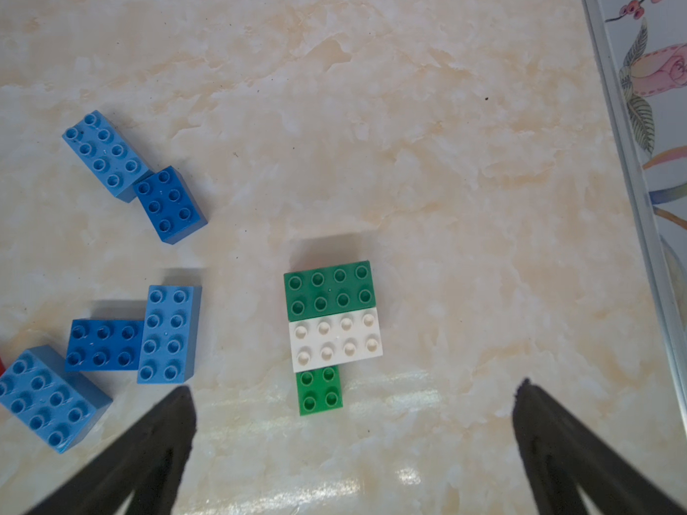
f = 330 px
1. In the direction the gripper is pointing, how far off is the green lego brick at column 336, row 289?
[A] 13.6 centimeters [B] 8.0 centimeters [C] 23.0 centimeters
A
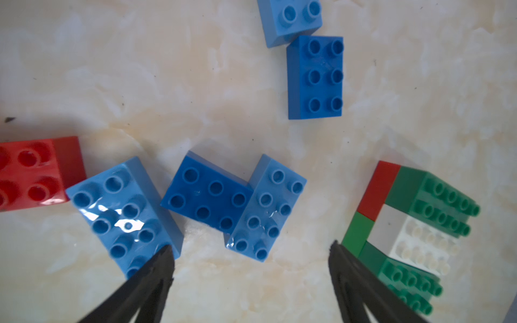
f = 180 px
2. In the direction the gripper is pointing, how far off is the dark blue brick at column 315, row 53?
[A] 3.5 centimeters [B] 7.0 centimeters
B
